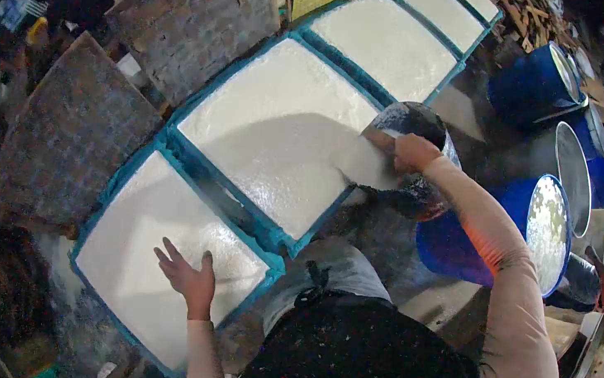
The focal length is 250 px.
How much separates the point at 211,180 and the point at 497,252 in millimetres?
661

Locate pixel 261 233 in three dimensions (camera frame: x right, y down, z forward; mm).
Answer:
(-107, 117, 658)

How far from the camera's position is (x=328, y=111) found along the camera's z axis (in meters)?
0.727

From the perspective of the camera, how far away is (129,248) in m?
0.596

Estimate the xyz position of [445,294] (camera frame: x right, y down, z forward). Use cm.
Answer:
(97.3, 68.5, 138.7)

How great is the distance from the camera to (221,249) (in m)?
0.628

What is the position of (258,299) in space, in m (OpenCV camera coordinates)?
(-0.116, 0.290, 0.618)

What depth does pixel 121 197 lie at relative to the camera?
595mm

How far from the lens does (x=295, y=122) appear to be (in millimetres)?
711

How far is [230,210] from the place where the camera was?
64.7cm

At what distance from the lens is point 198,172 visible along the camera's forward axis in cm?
65.0

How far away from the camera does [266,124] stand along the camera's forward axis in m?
0.702

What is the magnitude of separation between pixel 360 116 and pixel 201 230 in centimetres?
56.4

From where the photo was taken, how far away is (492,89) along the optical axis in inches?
69.66

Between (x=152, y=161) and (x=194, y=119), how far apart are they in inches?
6.66
